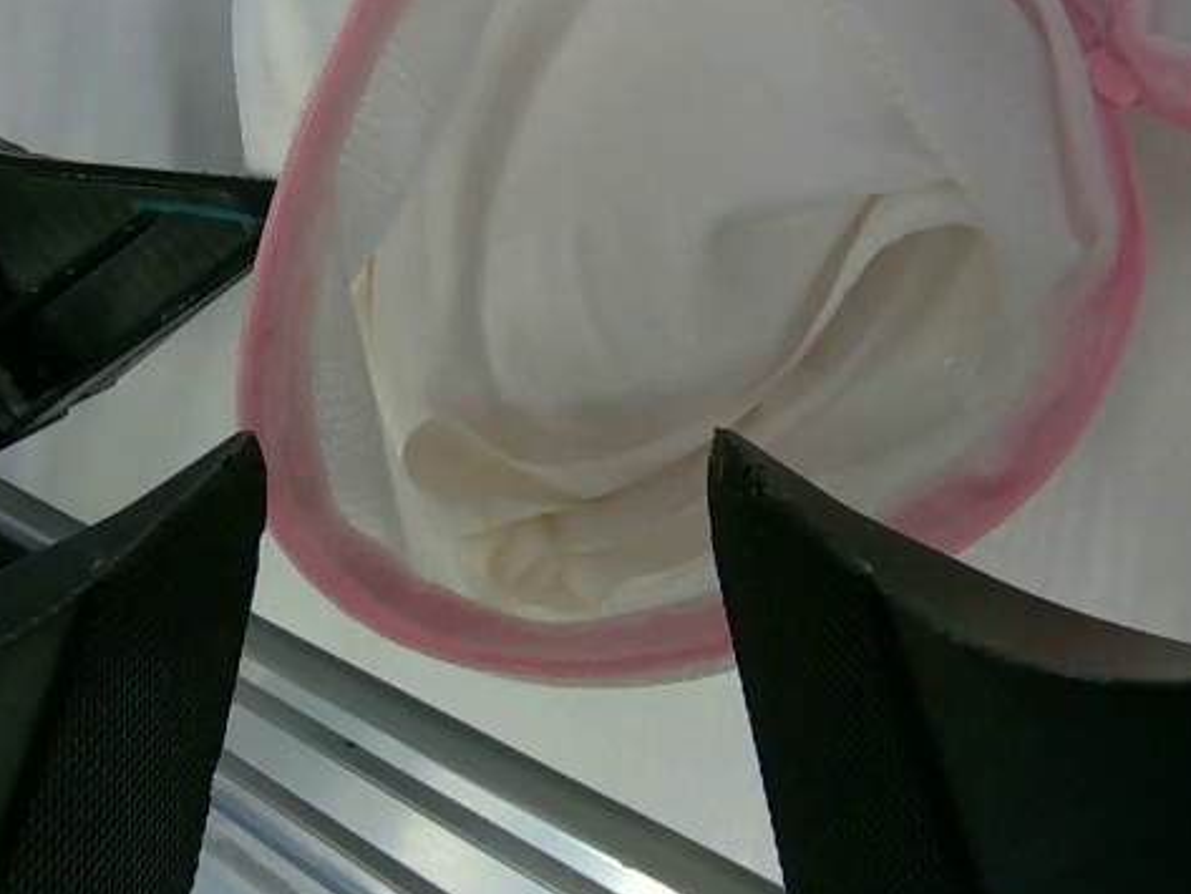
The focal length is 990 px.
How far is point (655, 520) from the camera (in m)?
0.198
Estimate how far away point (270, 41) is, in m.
0.229
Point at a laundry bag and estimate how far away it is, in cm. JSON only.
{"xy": [688, 81], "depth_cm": 19.7}
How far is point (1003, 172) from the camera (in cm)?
16.3
